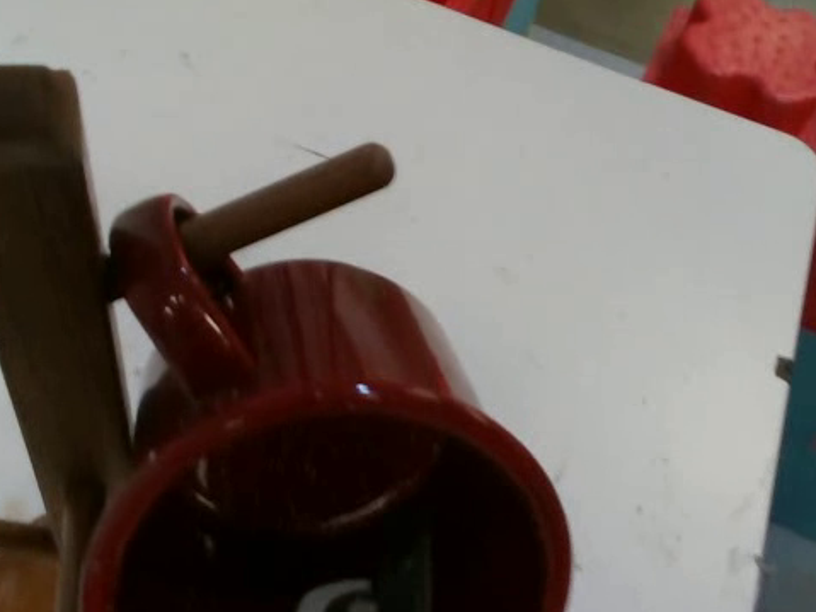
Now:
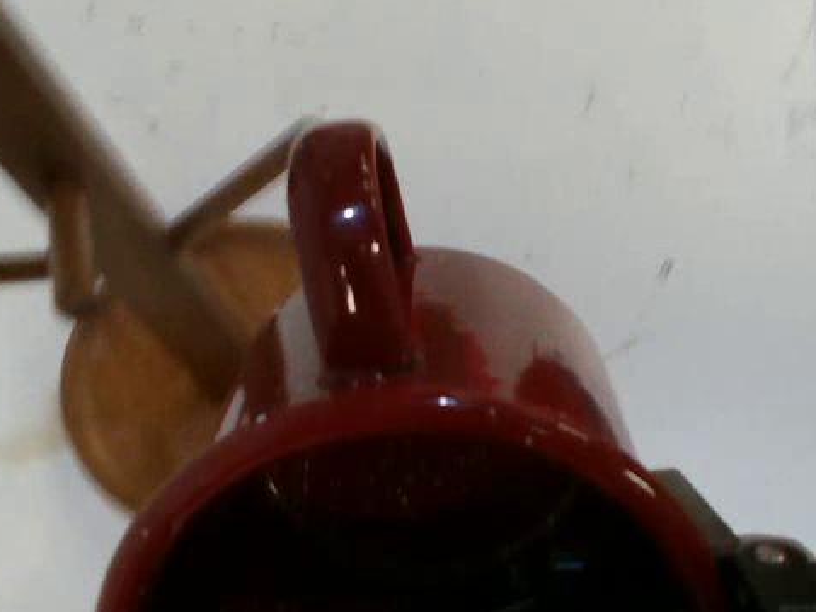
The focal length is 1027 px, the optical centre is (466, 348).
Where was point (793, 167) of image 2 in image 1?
[726, 605]
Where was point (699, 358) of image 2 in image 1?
out of view
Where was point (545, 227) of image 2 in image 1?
hidden
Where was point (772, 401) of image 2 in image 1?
out of view
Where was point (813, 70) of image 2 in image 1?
[760, 517]
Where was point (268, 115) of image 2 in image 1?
hidden
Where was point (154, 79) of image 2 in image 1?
hidden
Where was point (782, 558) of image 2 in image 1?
on the gripper
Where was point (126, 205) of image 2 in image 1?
hidden
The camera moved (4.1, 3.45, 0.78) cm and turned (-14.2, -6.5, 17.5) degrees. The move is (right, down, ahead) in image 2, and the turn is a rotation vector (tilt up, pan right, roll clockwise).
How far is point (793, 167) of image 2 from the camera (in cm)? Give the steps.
In image 1: (726, 605)
Lens distortion: small
With the camera's turn undone = (726, 605) rotated by (14.2, 6.5, -17.5) degrees = (875, 245)
Disparity in x = 875 − 793 = 82 px
Pixels from centre = 875 − 466 = 409 px
Depth = (focal length × move right − pixels from centre × move ahead) / disparity = (1027 × 4.1 − 409 × 0.78) / 82 = (4210.7 − 319.02) / 82 = 3891.68 / 82 = 47.5 cm
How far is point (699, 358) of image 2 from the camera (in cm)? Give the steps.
In image 1: out of view, so can't triangulate
Estimated depth ≈ 44.7 cm
